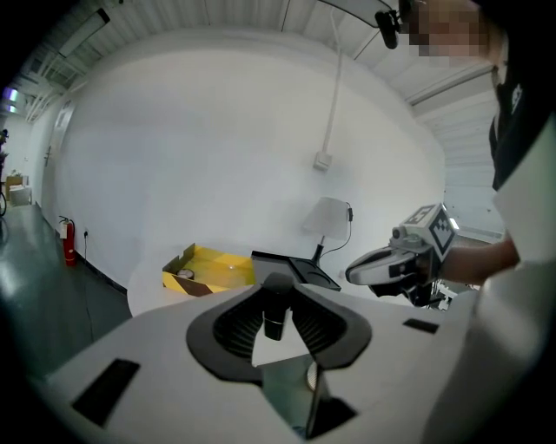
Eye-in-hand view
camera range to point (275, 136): 65.7 centimeters
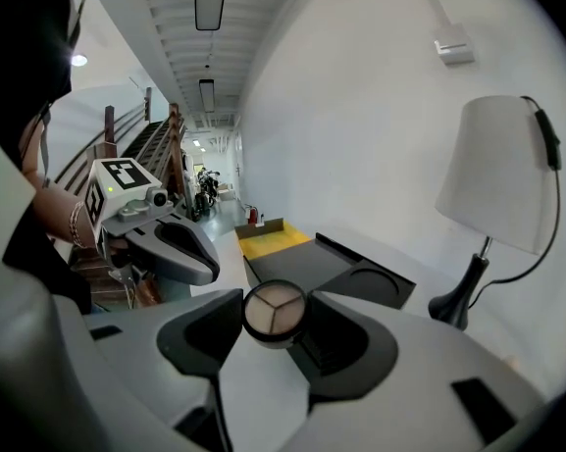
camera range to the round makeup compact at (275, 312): 9.5 centimeters
